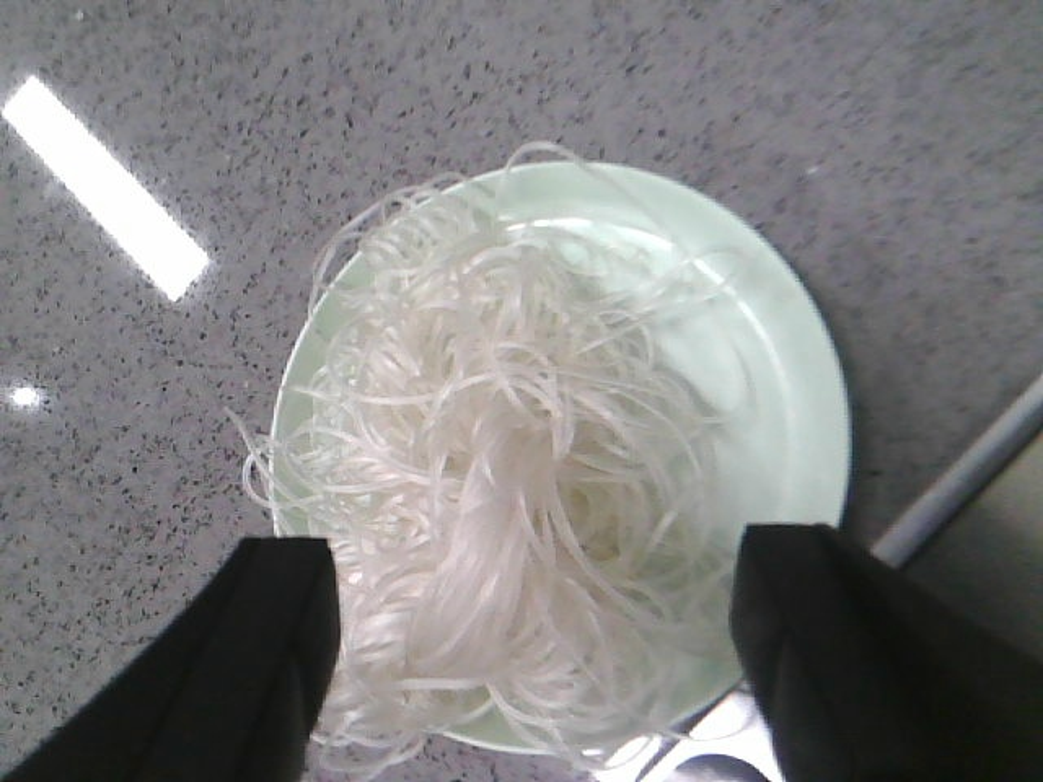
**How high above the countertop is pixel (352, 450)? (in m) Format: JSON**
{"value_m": 0.028}

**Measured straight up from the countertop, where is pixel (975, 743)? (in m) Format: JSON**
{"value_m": 0.185}

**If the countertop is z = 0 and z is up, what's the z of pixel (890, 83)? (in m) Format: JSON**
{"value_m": 0.000}

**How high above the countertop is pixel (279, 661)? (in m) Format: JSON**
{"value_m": 0.189}

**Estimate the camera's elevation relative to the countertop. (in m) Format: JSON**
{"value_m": 0.266}

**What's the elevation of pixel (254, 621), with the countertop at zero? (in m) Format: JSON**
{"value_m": 0.184}

